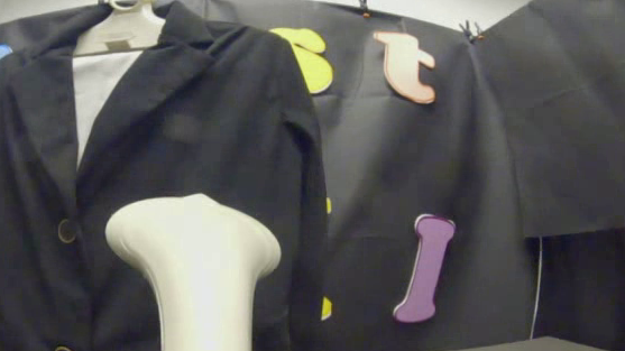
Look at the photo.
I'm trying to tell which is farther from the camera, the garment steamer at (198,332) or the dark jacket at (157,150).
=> The dark jacket
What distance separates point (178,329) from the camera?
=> 11.1 cm
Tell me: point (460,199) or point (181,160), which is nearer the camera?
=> Point (181,160)
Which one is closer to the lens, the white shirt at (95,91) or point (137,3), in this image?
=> The white shirt at (95,91)
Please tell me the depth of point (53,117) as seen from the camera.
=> 29.3 cm
